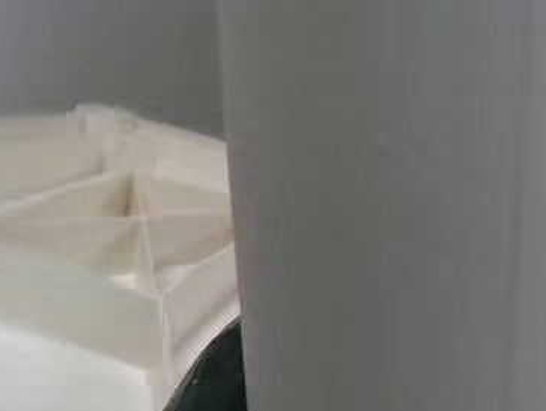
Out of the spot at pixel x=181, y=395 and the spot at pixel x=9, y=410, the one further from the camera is the spot at pixel x=9, y=410.
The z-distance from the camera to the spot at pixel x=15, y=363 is 265 millimeters.
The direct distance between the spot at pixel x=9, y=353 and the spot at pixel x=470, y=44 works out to 265 millimeters.
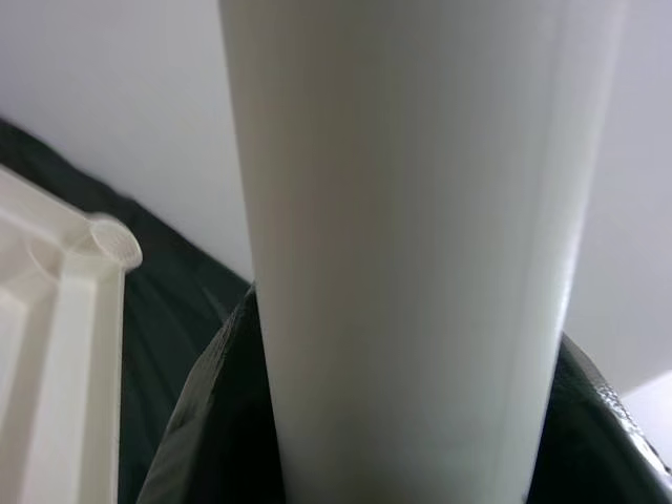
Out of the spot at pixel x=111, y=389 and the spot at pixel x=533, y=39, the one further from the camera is the spot at pixel x=111, y=389.
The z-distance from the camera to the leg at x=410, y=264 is 51 millimeters.
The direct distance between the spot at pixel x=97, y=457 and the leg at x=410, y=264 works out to 320 millimeters.
